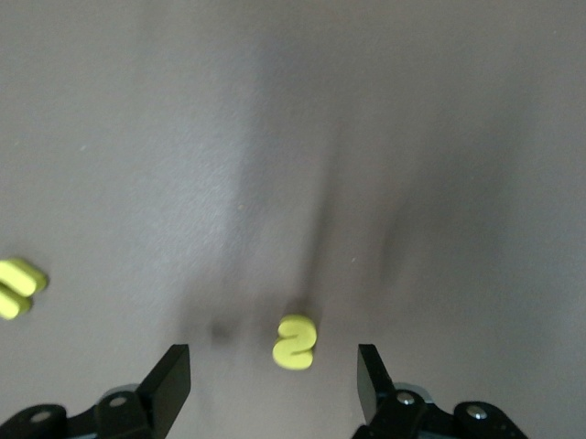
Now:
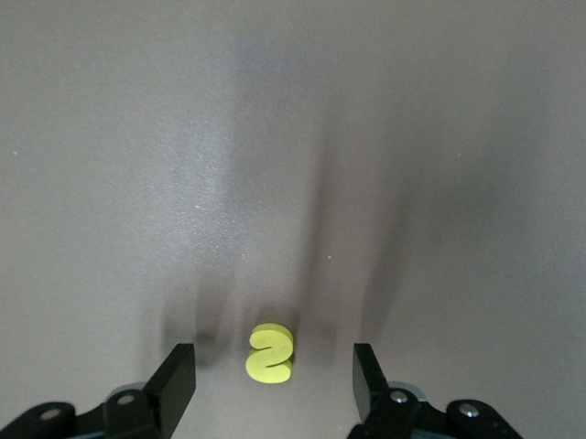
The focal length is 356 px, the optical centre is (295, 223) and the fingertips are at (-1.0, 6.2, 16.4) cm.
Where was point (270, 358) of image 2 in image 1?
[295, 345]
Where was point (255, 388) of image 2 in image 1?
[280, 373]
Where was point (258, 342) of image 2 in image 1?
[285, 331]
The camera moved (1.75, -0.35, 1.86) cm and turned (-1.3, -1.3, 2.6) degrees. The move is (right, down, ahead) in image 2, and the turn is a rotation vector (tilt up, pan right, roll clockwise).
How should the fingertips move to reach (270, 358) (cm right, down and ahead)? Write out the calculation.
Match in image 1: (295, 345)
Lens distortion: small
Corrected for the turn = (295, 345) rotated by (1.3, 1.3, -2.6) degrees = (308, 336)
Parallax in x = 308 - 270 = 38 px
Pixels from centre = 308 - 295 = 13 px
Depth = (focal length * move right - pixels from centre * move ahead) / parallax = (356 * 1.75 - 13 * 1.86) / 38 = (623 - 24.18) / 38 = 598.82 / 38 = 15.8 cm
Right of the camera = (x - centre x) * depth / focal length = (270 - 295) * 15.8 / 356 = -1.1 cm
Down from the camera = (y - centre y) * depth / focal length = (358 - 223) * 15.8 / 356 = 6.0 cm
Offset = (right, down, depth) - fingertips = (-1.1, 6.0, 15.8) - (-1.0, 6.2, 16.4) = (-0.1, -0.2, -0.6) cm
Is that point where the fingertips would close? yes
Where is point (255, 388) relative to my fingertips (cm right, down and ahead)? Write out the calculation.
Match in image 1: (280, 373)
Lens distortion: small
Corrected for the turn = (280, 373) rotated by (1.3, 1.3, -2.6) degrees = (295, 364)
Parallax in x = 295 - 255 = 40 px
Pixels from centre = 295 - 295 = 0 px
Depth = (focal length * move right - pixels from centre * move ahead) / parallax = (356 * 1.75 - 0 * 1.86) / 40 = (623 - 0) / 40 = 623 / 40 = 15.6 cm
Right of the camera = (x - centre x) * depth / focal length = (255 - 295) * 15.6 / 356 = -1.8 cm
Down from the camera = (y - centre y) * depth / focal length = (388 - 223) * 15.6 / 356 = 7.2 cm
Offset = (right, down, depth) - fingertips = (-1.8, 7.2, 15.6) - (-1.0, 6.2, 16.4) = (-0.8, 1.0, -0.8) cm
Is that point where the fingertips would close? yes
